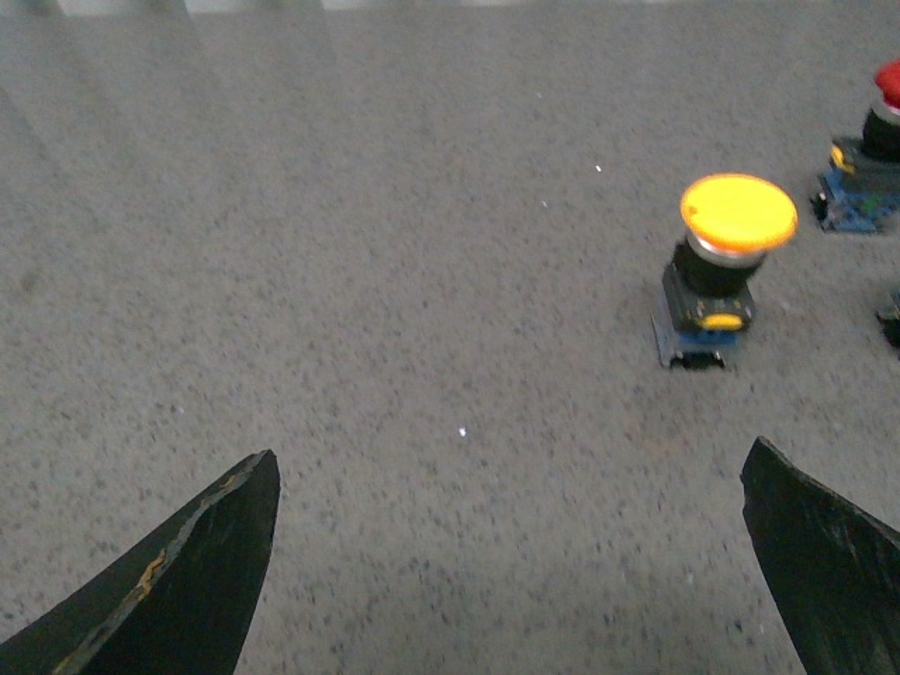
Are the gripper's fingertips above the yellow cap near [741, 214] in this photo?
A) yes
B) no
B
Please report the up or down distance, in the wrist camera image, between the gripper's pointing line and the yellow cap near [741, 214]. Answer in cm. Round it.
up 1 centimeter
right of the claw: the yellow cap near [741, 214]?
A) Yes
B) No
A
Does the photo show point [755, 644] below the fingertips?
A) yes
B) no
A
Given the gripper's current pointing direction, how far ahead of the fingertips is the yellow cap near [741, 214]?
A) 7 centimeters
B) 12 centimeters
B
